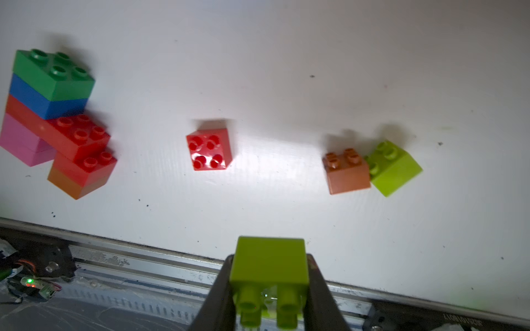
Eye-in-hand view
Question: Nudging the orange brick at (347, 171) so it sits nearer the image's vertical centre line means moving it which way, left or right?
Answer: left

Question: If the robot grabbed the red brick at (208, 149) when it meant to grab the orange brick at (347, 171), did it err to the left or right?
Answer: left

